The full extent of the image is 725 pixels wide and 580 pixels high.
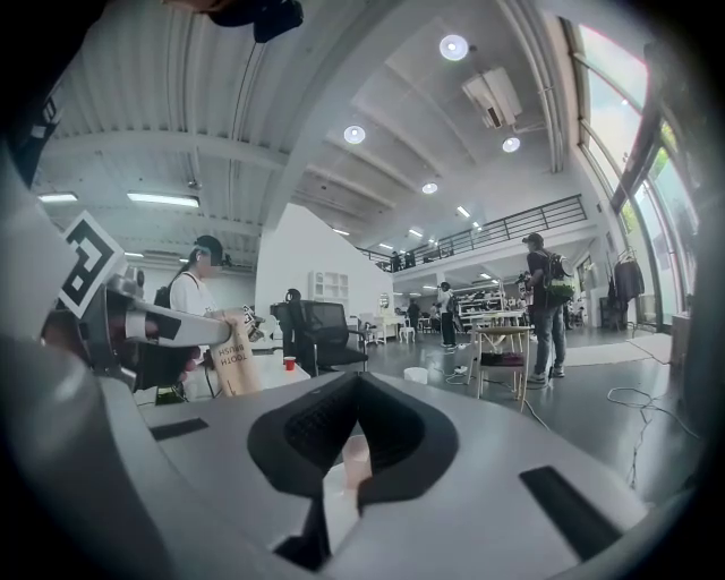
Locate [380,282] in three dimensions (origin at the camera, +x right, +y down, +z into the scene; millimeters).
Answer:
(571, -143, 5314)

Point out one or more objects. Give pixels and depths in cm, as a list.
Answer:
- tan cardboard toothbrush pack (235, 360): 15.3 cm

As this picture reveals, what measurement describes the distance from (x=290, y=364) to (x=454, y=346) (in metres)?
3.686

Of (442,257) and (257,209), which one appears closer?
(257,209)

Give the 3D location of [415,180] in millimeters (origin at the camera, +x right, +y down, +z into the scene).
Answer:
(2123, -4240, 6023)

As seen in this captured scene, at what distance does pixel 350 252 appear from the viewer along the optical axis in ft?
15.617

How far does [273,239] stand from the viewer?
311.6 centimetres

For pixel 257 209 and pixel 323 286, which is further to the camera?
pixel 323 286

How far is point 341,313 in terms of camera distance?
202.3cm

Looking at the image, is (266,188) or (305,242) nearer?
(266,188)

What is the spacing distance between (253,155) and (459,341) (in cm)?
519.6

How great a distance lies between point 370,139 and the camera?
14.389 ft

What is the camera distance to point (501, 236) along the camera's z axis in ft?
13.256

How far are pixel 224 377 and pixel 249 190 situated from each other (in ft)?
9.514

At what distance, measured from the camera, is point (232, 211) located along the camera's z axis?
2495mm

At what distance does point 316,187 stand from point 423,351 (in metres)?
6.751

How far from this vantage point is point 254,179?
1.895 meters

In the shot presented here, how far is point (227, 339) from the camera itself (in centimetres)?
14.8
